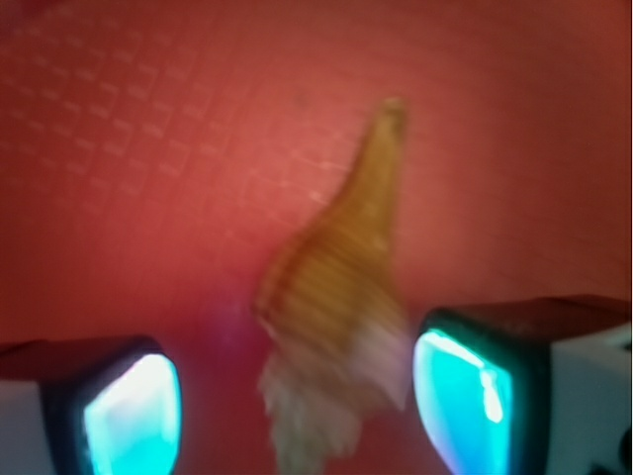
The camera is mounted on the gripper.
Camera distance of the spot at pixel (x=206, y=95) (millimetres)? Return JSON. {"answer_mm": 83}
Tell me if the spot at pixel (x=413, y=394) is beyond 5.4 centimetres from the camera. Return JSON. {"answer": true}
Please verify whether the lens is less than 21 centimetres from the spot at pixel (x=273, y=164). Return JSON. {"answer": true}
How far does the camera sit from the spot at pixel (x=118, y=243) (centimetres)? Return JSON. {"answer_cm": 8.3}
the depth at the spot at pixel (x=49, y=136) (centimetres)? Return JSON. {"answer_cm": 8.3}
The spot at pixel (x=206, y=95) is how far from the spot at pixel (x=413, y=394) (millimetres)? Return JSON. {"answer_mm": 95}
